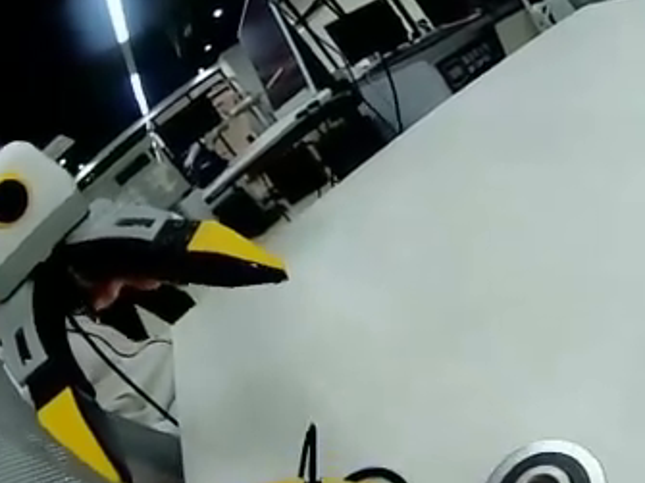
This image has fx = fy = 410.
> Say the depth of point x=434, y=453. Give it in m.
0.149
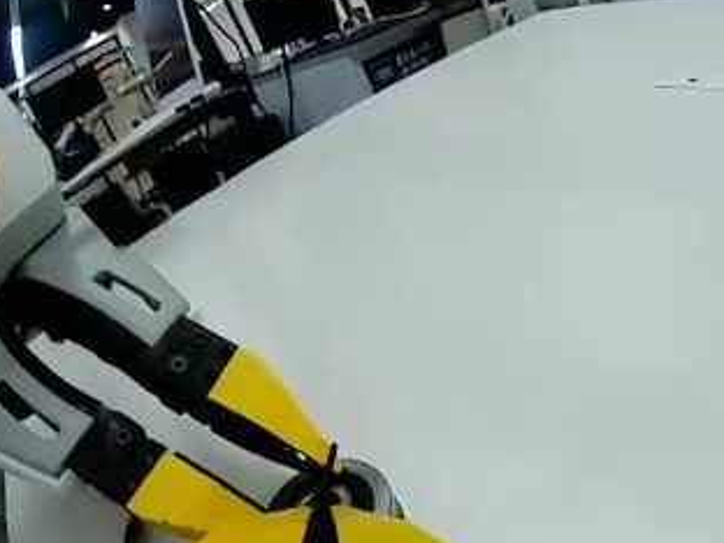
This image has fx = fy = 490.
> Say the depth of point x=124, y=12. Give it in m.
3.906
